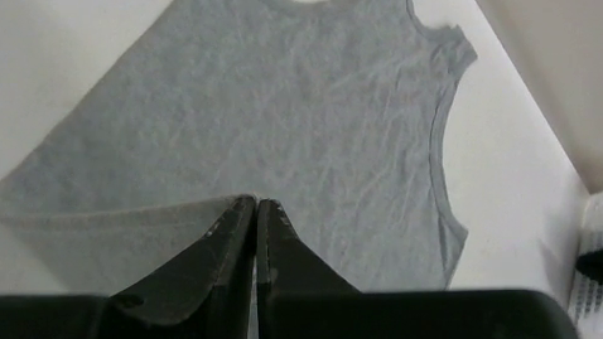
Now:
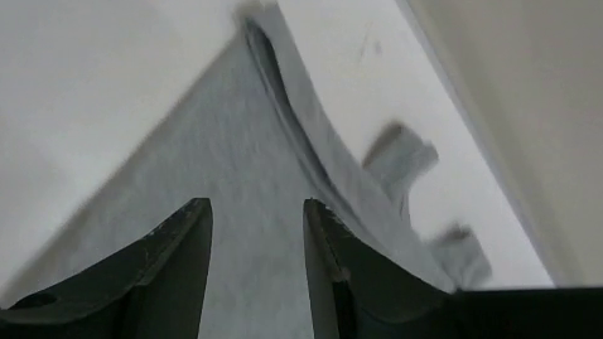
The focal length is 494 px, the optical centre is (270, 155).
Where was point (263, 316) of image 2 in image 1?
[331, 28]
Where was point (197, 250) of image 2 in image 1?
on the gripper
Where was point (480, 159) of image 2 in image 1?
out of view
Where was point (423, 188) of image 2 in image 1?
out of view
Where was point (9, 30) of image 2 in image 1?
out of view
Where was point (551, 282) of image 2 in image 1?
[532, 92]
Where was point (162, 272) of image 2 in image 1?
on the gripper
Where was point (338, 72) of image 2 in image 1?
out of view
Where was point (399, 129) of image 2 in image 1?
out of view
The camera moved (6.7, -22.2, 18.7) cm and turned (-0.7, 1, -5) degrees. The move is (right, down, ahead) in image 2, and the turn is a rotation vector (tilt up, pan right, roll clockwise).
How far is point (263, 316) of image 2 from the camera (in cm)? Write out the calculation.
Same point in image 1: (331, 28)
Lens distortion: small
Without the rotation = (331, 28) rotated by (0.7, -1, 5) degrees = (334, 27)
Parallax in y = 27 - 316 = -289 px
Pixels from centre = 27 - 155 = -128 px
Depth = (focal length × move down - pixels from centre × move ahead) / parallax = (494 × (-22.2) - (-128) × 18.7) / (-289) = (-10966.8 - (-2393.6)) / (-289) = -8573.2 / (-289) = 29.7 cm
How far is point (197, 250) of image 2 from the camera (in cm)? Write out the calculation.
Same point in image 1: it moves with the camera, so can't triangulate
Depth ≈ 13.2 cm
